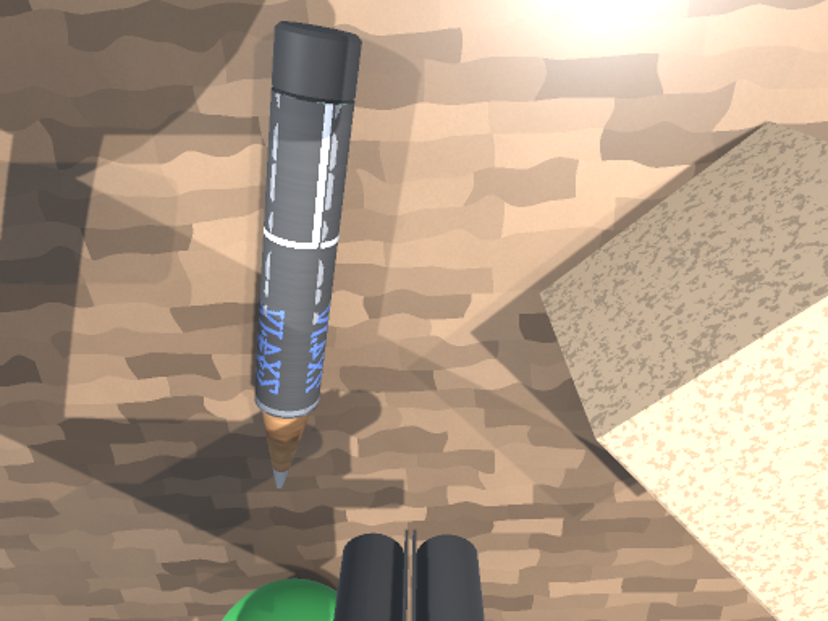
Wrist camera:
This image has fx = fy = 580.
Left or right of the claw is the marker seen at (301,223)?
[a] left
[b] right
a
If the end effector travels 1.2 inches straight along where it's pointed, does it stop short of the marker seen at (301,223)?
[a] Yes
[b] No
a
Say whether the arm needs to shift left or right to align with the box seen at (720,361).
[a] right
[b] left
a
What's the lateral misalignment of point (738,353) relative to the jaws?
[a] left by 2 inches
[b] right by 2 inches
b
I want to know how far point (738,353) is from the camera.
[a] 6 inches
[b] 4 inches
b
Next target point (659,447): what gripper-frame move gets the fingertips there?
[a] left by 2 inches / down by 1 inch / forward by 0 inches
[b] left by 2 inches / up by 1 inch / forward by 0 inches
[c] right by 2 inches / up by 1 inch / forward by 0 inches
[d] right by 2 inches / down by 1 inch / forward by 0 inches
c
